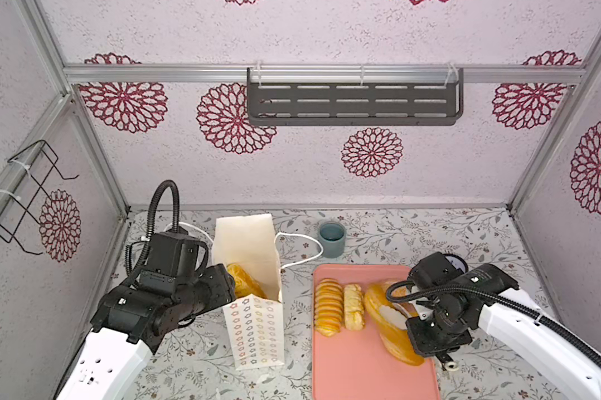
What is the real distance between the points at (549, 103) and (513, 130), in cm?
9.9
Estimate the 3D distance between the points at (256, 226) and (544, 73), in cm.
75.3
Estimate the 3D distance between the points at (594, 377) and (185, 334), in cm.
79.4
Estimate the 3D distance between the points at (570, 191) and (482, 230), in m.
0.23
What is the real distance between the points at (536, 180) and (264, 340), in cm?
89.1
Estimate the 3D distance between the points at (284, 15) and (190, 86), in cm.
28.1
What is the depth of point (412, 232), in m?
1.19
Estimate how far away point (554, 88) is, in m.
1.00
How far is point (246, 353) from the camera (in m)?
0.87
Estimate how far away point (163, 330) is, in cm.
50.8
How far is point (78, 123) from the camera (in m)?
1.02
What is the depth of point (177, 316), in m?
0.54
